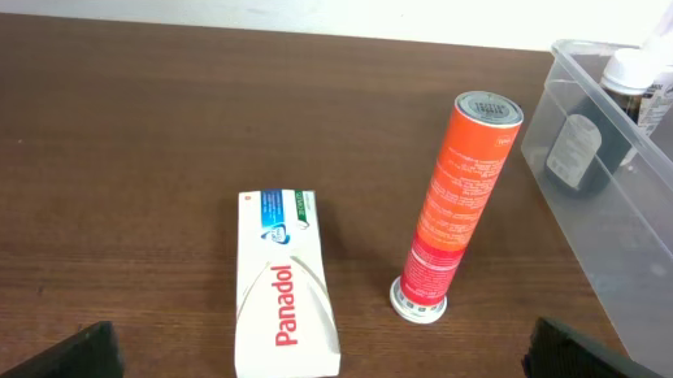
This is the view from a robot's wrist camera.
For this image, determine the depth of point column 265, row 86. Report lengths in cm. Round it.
45 centimeters
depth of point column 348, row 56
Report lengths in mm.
523 millimeters
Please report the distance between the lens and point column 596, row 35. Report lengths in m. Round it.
0.59 meters
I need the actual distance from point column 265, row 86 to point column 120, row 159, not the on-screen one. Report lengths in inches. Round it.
7 inches
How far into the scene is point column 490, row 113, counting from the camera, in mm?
169 millimeters
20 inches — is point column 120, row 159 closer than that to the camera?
yes
